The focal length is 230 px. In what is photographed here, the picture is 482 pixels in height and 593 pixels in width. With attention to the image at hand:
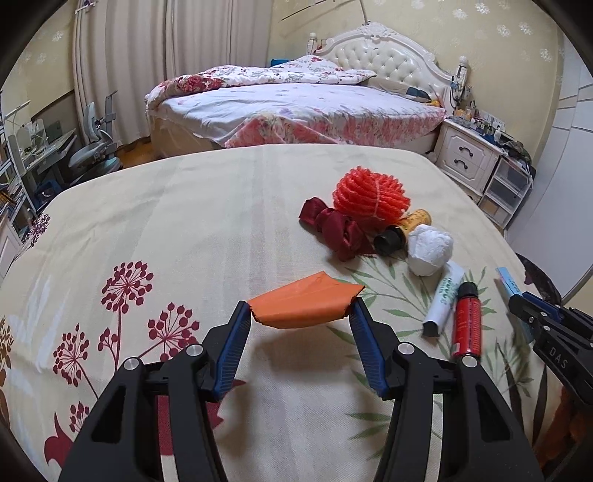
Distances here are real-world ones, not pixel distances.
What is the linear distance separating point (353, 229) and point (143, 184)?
282 mm

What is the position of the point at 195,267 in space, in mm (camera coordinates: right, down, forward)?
(-83, 15, 169)

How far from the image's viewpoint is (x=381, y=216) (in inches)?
7.36

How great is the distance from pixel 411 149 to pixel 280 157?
124.6 centimetres

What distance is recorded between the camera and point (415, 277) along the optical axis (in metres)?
0.17

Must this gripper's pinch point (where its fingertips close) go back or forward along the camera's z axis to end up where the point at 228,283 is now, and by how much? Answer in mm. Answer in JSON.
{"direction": "forward", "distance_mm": 31}

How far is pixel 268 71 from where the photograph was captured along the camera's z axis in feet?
5.07

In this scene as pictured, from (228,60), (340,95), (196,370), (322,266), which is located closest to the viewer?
(196,370)

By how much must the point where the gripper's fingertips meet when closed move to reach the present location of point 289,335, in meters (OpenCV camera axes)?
(-0.006, 0.020, 0.006)

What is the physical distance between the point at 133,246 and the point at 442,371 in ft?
0.81

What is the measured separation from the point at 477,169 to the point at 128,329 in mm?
2002

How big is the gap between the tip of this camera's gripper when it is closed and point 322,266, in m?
0.06

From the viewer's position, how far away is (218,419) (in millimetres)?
96

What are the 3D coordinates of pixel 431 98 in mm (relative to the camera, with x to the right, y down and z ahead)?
(1185, -1349, 1446)

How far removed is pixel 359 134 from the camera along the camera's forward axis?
0.76m

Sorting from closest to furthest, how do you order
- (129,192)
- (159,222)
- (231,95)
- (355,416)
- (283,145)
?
(355,416) → (159,222) → (129,192) → (283,145) → (231,95)

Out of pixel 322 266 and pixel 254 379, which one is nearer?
pixel 254 379

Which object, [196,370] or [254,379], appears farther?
[254,379]

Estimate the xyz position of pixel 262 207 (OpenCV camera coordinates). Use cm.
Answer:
(-3.7, -4.1, 22.5)

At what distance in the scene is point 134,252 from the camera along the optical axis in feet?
0.57

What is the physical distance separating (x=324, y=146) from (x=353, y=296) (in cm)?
30.0

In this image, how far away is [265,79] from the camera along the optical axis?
1.06 meters

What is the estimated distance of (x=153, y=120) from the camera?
4.507ft

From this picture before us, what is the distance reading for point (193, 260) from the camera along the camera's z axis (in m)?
0.17

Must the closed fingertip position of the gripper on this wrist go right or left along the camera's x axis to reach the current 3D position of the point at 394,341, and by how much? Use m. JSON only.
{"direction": "right", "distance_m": 0.038}

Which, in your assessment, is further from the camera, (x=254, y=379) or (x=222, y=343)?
(x=254, y=379)

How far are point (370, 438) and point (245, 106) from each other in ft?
2.45
